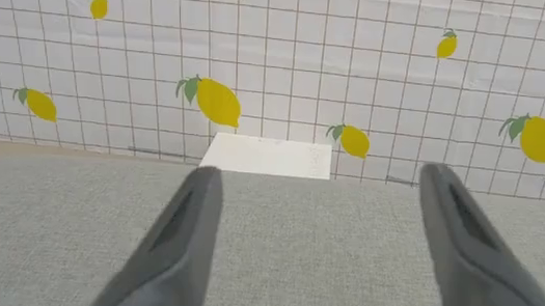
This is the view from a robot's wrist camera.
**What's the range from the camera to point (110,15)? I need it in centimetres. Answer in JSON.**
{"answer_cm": 88.6}

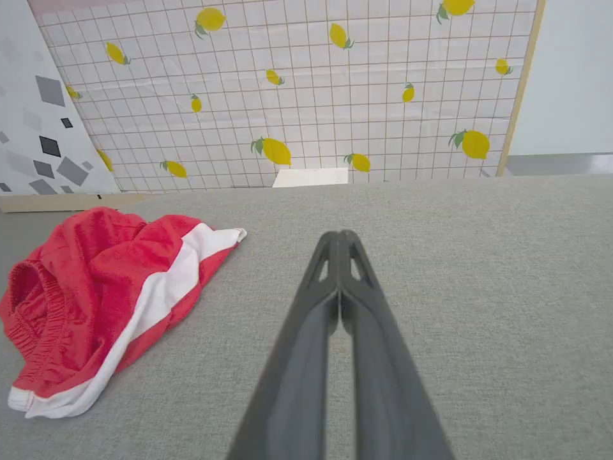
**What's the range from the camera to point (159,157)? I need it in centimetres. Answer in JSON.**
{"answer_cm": 102.0}

